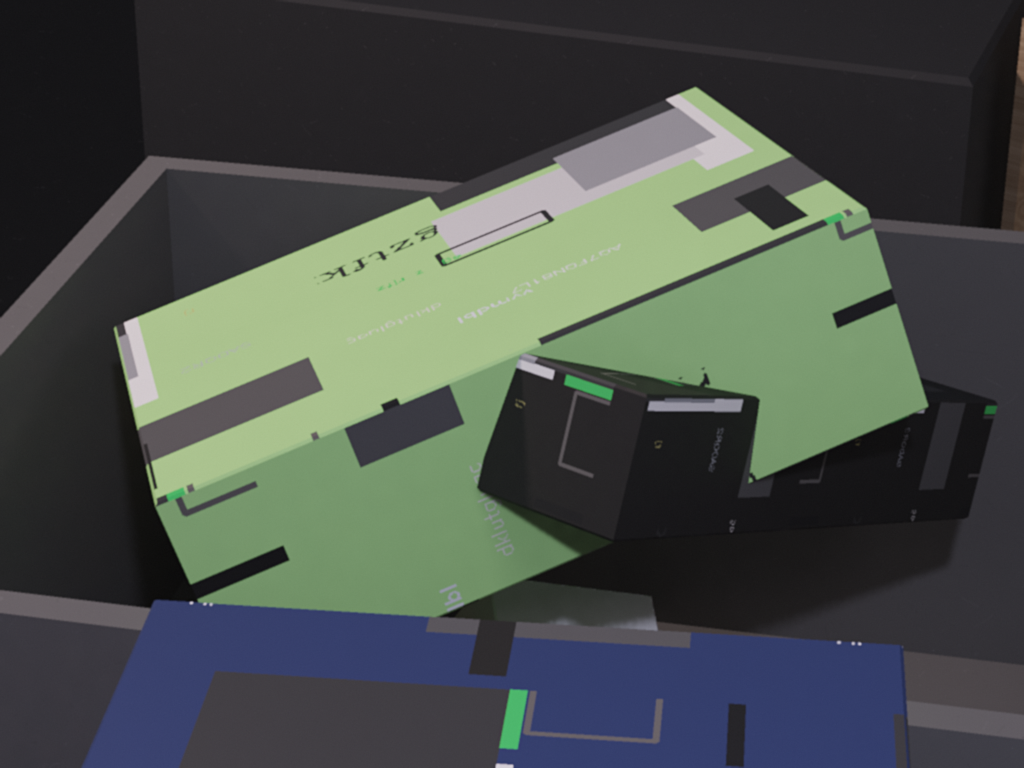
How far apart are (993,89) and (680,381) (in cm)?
98.0

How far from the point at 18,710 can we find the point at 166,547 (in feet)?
0.963

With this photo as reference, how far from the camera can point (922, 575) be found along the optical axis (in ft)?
2.957

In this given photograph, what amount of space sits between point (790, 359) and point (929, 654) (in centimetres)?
28.3

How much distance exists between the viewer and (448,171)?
165.0 centimetres

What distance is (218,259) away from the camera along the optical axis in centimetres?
90.4

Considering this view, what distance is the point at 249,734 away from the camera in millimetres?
489

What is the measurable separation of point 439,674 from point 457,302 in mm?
206

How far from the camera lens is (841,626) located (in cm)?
91.8

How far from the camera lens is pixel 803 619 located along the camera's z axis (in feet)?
3.019

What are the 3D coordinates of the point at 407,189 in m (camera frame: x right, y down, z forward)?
(-0.037, -0.068, 0.875)

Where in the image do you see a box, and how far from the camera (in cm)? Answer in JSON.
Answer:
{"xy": [410, 362], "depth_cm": 66.7}

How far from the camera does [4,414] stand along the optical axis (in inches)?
30.14

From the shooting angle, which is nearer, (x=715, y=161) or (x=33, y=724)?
(x=33, y=724)

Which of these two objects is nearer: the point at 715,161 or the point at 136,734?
the point at 136,734

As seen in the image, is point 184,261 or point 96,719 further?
point 184,261

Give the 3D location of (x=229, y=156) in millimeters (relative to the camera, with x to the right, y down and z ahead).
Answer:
(-194, -156, 1704)

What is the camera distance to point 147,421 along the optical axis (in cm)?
69.6
